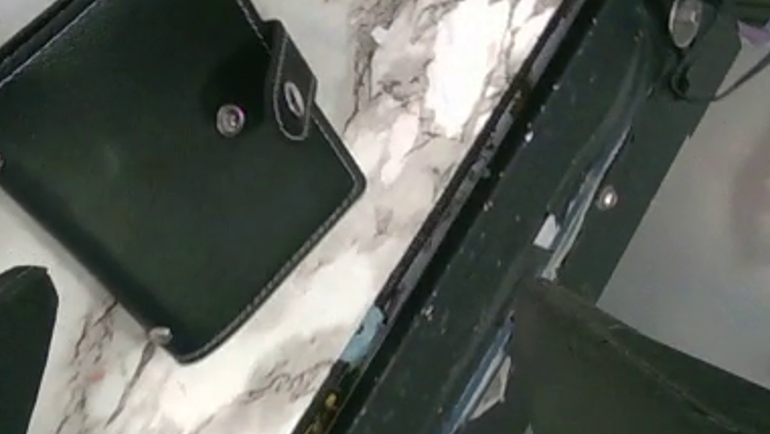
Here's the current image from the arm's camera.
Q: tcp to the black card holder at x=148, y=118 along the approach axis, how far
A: about 66 mm
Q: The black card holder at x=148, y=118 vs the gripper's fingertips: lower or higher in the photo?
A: higher
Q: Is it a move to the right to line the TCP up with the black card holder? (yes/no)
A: no
